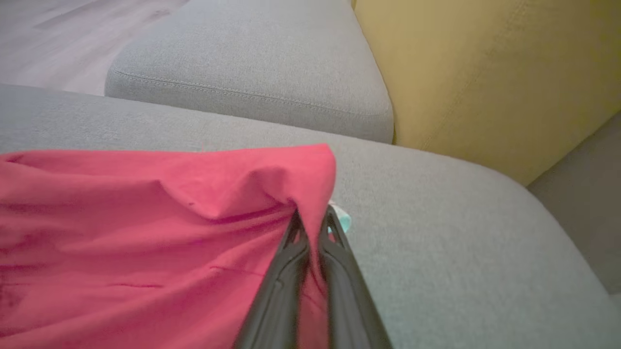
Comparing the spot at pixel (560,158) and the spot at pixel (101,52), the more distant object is the spot at pixel (101,52).
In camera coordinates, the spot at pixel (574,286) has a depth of 23.4 centimetres.
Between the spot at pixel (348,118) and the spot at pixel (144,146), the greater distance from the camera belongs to the spot at pixel (348,118).
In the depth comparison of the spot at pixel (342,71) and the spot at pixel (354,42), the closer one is the spot at pixel (342,71).
